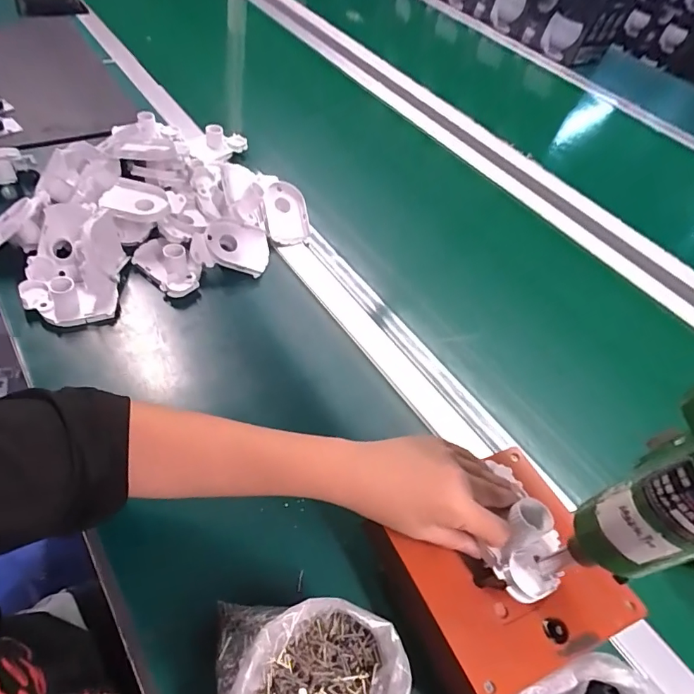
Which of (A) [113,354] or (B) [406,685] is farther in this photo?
(A) [113,354]

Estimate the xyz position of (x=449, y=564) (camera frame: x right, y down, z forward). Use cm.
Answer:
(7.4, 16.5, 33.8)

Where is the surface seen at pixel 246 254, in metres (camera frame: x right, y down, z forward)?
(-0.136, -0.114, 0.607)

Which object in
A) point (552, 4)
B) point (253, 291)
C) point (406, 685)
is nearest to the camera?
point (406, 685)

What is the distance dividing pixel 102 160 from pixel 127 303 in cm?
21.0

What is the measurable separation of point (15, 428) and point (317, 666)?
0.25 meters

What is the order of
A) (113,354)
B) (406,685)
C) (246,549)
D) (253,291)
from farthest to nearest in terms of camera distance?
(253,291) > (113,354) > (246,549) > (406,685)

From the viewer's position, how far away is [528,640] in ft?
1.03

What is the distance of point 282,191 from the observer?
2.205 ft

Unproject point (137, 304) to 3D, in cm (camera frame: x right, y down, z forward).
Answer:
(-25.8, -4.9, 53.9)

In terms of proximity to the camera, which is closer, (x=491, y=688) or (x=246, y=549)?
(x=491, y=688)

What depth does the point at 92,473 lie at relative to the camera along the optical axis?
0.944 feet

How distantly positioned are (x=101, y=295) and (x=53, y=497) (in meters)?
0.31

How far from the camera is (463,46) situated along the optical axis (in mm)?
1399

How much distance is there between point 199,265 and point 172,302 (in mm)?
63

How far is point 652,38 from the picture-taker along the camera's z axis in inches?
77.47

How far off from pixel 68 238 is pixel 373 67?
2.727 ft

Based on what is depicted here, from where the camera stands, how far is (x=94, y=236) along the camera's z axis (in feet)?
1.72

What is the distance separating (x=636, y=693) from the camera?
1.029 ft

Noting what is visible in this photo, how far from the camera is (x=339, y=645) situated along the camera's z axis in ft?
0.96

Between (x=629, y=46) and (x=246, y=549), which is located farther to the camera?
(x=629, y=46)

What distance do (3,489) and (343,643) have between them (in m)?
0.24

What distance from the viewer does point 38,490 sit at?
0.25m
